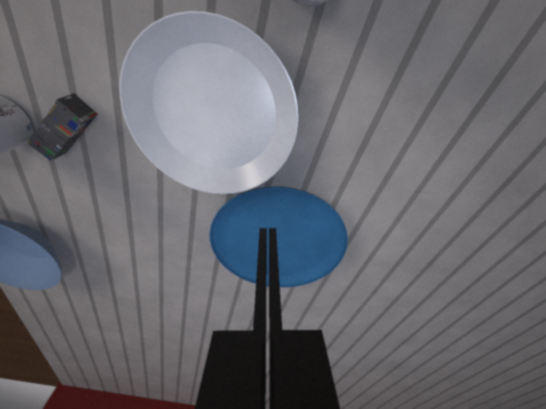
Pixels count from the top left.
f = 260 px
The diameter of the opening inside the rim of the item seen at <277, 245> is 18.0 centimetres.
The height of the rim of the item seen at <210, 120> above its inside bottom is 1.8 centimetres.
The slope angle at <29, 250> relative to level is 0°.
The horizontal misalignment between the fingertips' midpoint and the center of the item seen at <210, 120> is 6.8 centimetres.
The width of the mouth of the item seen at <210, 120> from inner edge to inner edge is 16.3 centimetres.
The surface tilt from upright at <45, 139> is 90°.
